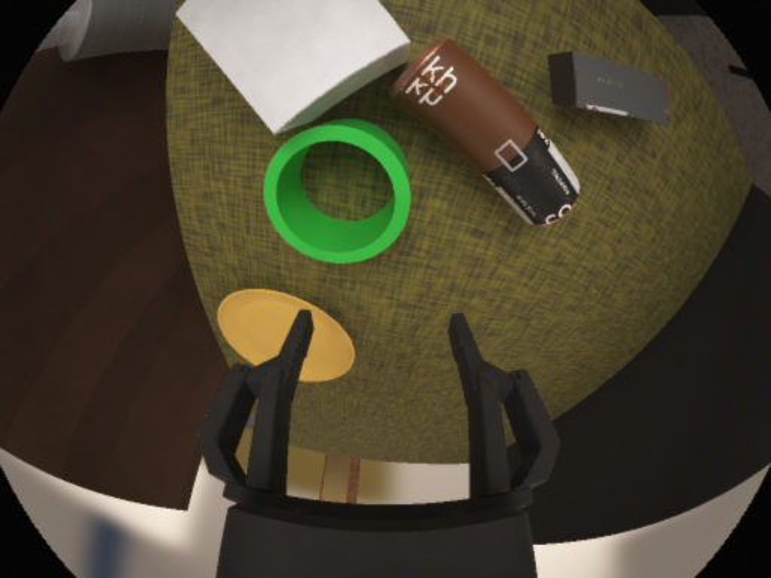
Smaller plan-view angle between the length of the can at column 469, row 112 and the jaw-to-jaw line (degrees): 35 deg
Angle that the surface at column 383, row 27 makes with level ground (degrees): 0 deg
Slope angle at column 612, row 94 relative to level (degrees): 0 deg
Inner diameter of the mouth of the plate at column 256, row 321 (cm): 18.1 centimetres
